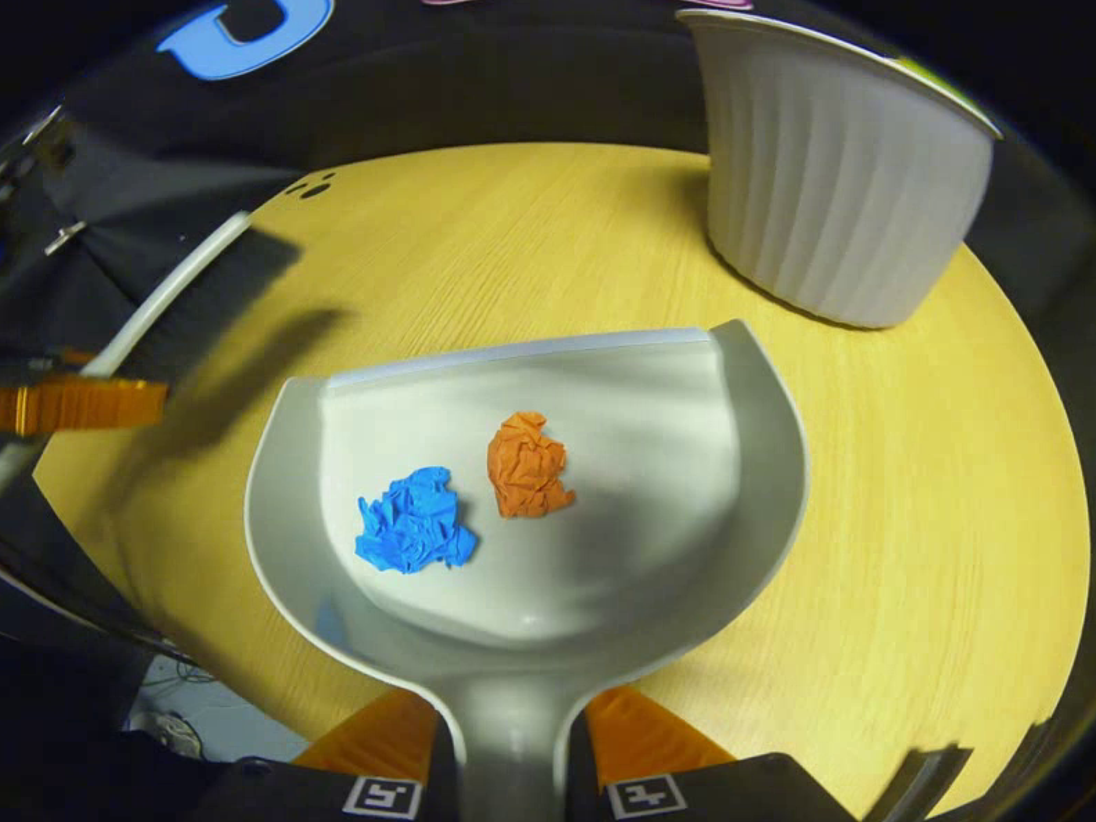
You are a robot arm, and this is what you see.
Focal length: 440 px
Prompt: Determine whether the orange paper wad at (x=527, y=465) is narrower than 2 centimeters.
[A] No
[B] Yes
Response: [A]

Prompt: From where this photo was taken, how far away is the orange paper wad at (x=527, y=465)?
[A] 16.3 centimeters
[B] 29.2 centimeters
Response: [A]

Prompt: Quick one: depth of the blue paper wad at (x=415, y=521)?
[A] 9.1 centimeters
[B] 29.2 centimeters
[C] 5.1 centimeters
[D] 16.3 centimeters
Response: [D]

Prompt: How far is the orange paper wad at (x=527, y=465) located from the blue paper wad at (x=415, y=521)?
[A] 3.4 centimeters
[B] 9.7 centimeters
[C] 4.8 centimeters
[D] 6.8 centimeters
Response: [C]

